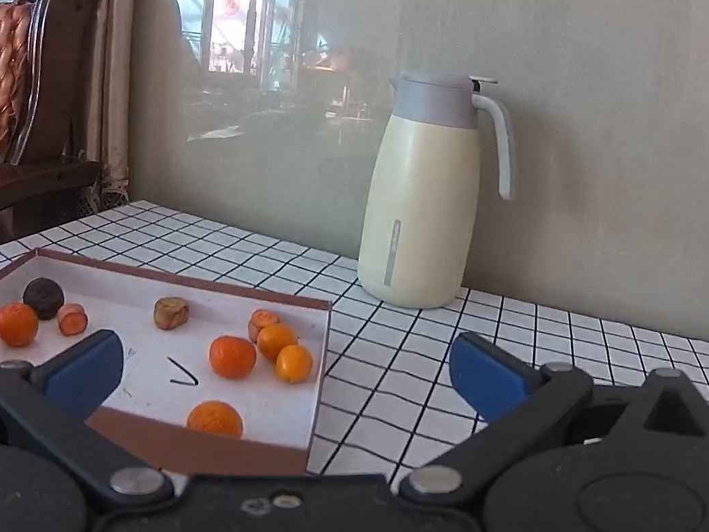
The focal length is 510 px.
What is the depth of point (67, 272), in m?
0.52
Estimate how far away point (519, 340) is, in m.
0.52
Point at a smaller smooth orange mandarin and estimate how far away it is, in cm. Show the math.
Position in the image: (219, 418)
Endpoints: (190, 412), (242, 422)
Span in pixels = √((242 − 190)² + (422 − 412)²) = 53 px
True span ≈ 3.6 cm
Depth = focal length × true span ÷ span in pixels = 510 × 3.6 ÷ 53 = 34.6 cm
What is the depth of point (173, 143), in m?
0.87
